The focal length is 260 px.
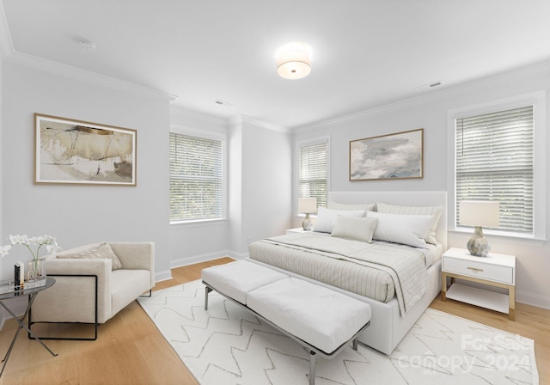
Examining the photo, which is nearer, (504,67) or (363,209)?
(504,67)

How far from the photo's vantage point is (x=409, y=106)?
12.7 feet

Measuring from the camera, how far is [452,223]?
3463 millimetres

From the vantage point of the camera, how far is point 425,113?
3.71 metres

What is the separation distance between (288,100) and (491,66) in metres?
2.46

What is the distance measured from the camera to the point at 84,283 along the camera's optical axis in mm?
2238

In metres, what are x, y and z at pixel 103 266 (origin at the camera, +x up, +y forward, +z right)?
(-0.65, 2.24, -1.51)

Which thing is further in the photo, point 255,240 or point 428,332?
point 255,240

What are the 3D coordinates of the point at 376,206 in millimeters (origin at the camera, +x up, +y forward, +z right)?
(-224, 4031, 1607)

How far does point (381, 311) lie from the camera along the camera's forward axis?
2.00 metres

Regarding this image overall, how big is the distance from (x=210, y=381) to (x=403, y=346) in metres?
1.55

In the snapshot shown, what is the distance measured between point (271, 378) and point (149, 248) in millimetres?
2002

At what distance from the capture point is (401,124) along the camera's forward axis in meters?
3.96

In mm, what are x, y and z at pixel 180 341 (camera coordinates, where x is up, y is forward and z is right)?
(-1284, 2199, -818)

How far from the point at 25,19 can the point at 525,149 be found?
5.10m

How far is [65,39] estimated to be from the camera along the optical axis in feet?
7.73

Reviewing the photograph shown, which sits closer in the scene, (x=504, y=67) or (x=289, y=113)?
(x=504, y=67)

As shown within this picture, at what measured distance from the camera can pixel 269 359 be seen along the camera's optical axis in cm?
196

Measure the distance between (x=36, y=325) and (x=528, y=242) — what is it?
17.1 feet

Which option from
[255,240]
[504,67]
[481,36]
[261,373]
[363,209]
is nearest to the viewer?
[261,373]

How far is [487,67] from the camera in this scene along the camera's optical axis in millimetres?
2850

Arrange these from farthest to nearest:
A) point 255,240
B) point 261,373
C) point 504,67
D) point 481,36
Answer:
point 255,240
point 504,67
point 481,36
point 261,373

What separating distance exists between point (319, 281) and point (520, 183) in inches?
106
